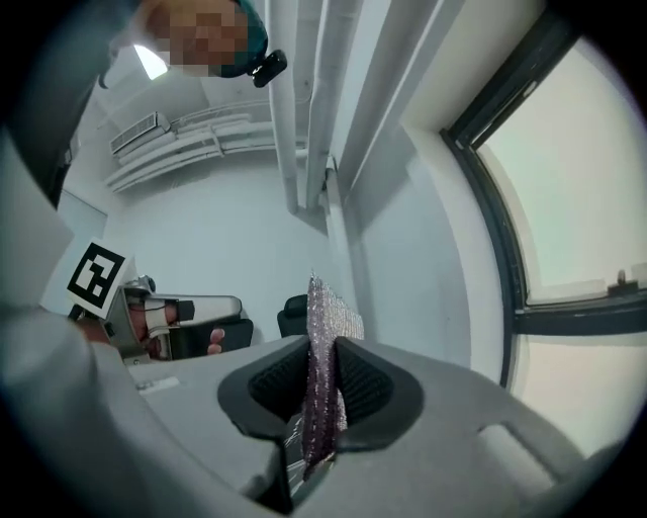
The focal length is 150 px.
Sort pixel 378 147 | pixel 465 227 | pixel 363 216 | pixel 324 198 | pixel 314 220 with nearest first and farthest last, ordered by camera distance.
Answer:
pixel 465 227 → pixel 378 147 → pixel 363 216 → pixel 324 198 → pixel 314 220

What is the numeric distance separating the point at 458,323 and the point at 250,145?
84.07 inches

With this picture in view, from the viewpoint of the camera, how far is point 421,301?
57.3 centimetres

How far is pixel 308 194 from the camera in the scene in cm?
132.1

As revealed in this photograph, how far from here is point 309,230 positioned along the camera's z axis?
153.5 cm

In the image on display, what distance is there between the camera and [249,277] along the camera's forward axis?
1.336 m

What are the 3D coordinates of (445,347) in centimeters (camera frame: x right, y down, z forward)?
(43.5, 31.8, 41.9)

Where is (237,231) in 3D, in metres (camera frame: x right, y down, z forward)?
(-0.903, -0.294, 1.415)

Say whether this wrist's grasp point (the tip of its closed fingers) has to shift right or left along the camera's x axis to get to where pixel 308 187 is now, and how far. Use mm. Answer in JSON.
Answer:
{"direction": "left", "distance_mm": 134}

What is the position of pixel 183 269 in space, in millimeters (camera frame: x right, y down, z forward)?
(-1465, 101, 1231)

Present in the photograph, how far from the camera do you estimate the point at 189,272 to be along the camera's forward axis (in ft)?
4.065

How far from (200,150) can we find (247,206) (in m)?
0.913

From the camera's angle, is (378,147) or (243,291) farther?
(243,291)

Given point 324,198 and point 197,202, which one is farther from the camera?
point 197,202

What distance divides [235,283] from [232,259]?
0.789 ft

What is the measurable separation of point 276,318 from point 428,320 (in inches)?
46.71

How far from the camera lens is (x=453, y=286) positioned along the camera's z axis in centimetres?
39.2

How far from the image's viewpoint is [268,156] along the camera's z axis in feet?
5.576

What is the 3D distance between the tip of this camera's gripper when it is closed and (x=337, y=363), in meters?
0.028

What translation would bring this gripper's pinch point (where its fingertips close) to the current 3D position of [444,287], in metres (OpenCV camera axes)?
(0.409, 0.042, 0.326)

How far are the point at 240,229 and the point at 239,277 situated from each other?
50.0 centimetres

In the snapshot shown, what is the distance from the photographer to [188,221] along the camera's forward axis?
134.9cm

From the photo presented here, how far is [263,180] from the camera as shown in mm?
1600

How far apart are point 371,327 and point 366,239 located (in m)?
0.682

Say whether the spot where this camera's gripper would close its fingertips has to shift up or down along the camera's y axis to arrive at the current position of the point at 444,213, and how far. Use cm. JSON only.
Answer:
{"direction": "up", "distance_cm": 20.0}

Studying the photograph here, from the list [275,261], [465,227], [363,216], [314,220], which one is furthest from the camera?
[314,220]

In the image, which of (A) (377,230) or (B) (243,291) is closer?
(A) (377,230)
